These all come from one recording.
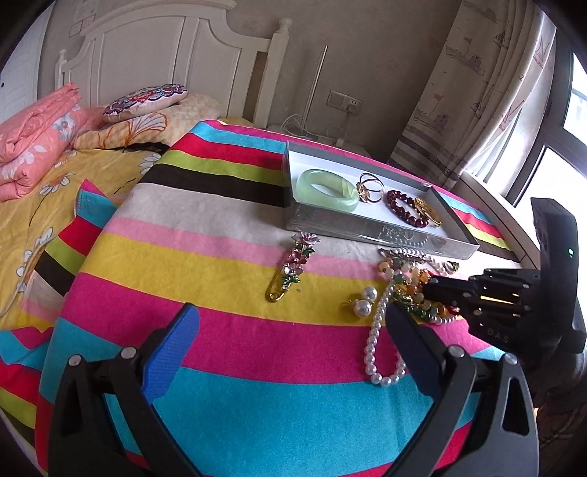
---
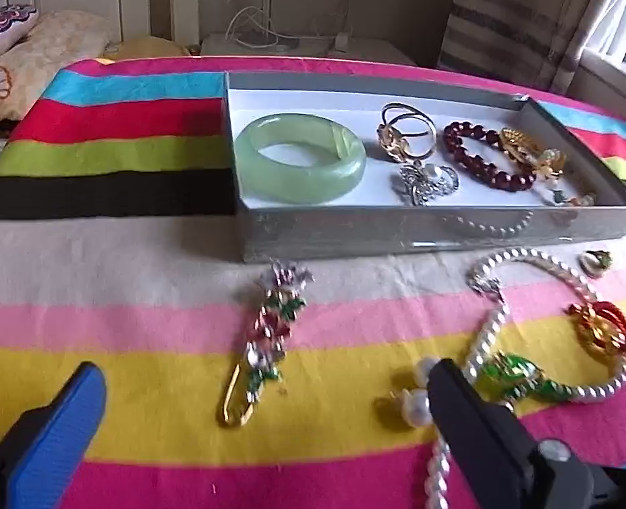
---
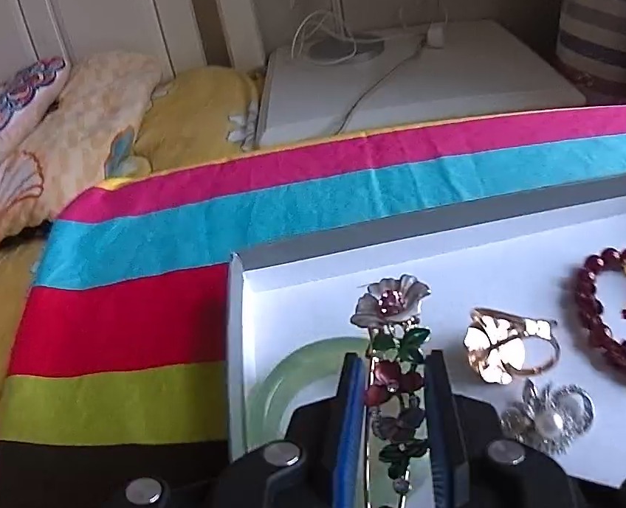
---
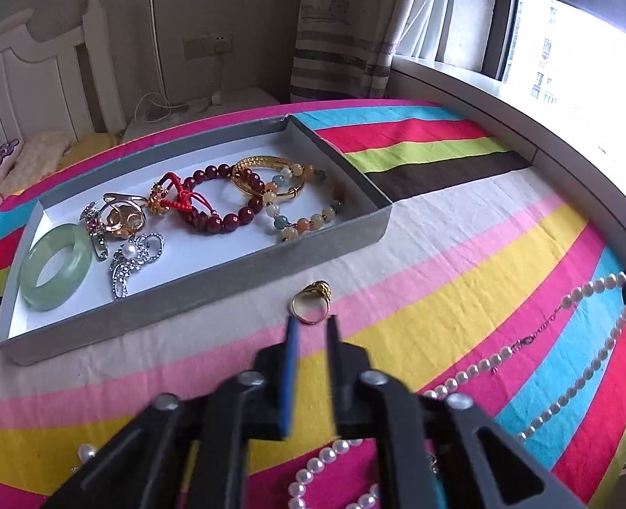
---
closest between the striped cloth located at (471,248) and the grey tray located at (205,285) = The grey tray
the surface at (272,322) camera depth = 15.0 centimeters
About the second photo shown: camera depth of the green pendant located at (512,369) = 15.5 centimeters
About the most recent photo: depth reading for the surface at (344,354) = 9.3 centimeters
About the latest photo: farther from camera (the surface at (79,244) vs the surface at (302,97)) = The surface at (302,97)
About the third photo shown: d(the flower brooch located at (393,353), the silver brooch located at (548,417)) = 8.0 centimeters
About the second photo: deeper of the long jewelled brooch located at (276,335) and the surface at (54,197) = The surface at (54,197)
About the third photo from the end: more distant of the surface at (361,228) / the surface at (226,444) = The surface at (361,228)
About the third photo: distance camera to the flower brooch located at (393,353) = 12.6 centimeters
